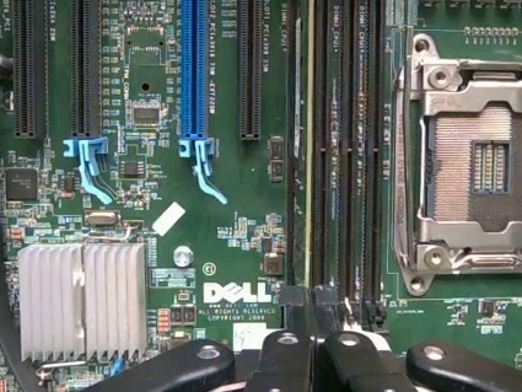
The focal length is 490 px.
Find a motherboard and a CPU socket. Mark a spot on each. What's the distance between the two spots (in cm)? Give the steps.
Motherboard: pixel (283, 59), depth ≈ 18.9 cm
CPU socket: pixel (490, 146), depth ≈ 19.2 cm
Offset across the image ≈ 9.0 cm
Depth offset = 19.2 - 18.9 = 0.3 cm
Total distance = sqrt(offset across the image^2 + depth offset^2) = sqrt(9.0^2 + 0.3^2) = 9.0 cm
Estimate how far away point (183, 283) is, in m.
0.190
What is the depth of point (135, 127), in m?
0.187
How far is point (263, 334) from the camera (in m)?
0.193
